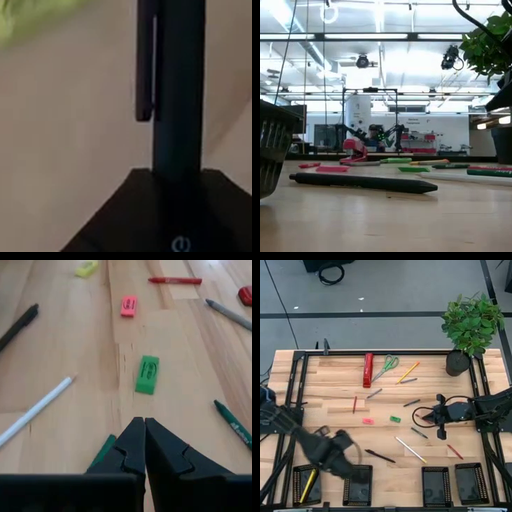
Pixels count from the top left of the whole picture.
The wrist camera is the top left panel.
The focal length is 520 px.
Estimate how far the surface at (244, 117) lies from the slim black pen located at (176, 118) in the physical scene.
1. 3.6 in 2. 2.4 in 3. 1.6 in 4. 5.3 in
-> 4. 5.3 in
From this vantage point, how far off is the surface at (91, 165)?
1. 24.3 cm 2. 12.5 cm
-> 1. 24.3 cm
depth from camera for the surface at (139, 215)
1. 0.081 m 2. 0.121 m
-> 1. 0.081 m
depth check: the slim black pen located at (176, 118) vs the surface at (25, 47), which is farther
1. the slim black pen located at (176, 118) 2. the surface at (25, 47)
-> 2. the surface at (25, 47)
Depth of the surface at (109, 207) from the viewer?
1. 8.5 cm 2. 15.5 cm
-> 1. 8.5 cm
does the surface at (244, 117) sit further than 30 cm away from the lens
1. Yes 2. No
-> 2. No
